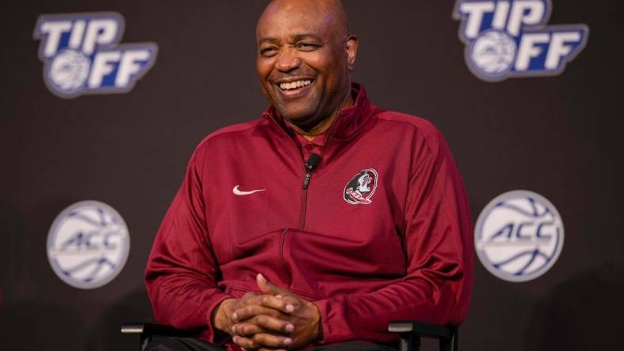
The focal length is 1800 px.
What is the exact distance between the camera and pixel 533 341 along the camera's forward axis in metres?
6.79

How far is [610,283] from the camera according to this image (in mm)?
6691

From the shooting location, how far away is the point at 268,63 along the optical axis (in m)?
5.39

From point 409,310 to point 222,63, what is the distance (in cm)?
328

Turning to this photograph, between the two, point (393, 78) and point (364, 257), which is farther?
point (393, 78)

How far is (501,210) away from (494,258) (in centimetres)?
19

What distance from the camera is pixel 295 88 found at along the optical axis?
5367 mm

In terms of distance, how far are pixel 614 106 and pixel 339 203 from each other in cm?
216

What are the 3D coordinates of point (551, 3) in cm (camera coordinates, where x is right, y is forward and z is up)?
(93, 702, 67)

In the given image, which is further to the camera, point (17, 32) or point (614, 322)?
point (17, 32)

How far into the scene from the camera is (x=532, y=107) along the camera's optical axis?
6.98m

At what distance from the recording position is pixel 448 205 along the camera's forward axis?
16.2ft

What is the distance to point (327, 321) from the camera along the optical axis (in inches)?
177

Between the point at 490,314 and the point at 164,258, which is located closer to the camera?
the point at 164,258

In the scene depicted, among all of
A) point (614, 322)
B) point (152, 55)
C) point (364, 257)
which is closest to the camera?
point (364, 257)

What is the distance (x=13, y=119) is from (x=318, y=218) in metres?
3.38

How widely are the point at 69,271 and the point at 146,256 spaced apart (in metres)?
0.37

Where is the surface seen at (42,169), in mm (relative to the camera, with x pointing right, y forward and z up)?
(-1194, 7977, 26)

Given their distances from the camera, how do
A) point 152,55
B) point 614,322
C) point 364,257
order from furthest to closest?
1. point 152,55
2. point 614,322
3. point 364,257

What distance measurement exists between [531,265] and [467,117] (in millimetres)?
672

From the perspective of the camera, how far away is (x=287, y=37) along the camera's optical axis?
532 centimetres

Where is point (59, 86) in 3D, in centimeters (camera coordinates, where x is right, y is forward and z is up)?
(-113, 802, 40)

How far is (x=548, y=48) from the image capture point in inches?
275
